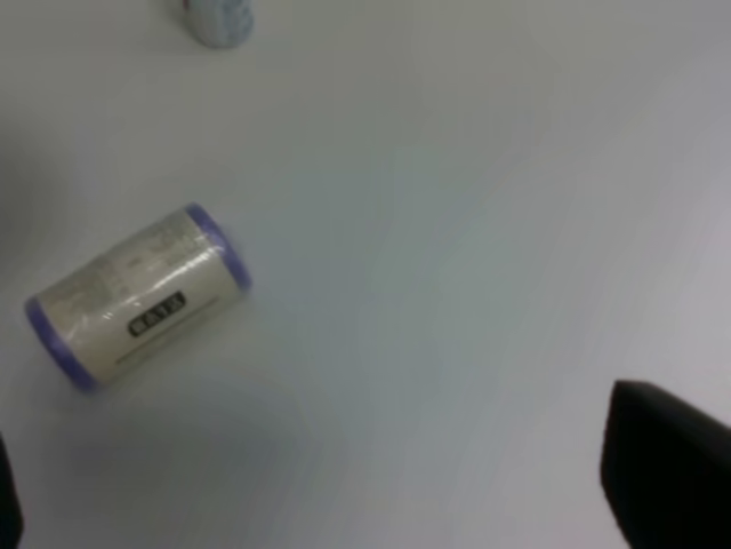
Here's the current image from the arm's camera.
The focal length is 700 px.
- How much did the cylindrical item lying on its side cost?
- Can't tell from the photo.
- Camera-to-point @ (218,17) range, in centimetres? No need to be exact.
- Roughly 51 centimeters from the viewpoint.
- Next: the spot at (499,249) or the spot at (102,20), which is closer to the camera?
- The closer one is the spot at (499,249).
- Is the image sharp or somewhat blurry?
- Somewhat blurry.
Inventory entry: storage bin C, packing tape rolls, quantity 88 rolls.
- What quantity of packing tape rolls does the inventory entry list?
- The entry lists 88 rolls.
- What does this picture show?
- A whitish cylinder with purple-blue ends and a dark label lies on a plain pale surface, with part of another cylindrical object at the top and dark shapes at the lower edges.
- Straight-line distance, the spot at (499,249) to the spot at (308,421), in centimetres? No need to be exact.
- They're about 16 centimeters apart.
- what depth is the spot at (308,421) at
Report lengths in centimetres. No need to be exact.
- The depth is 40 centimeters.
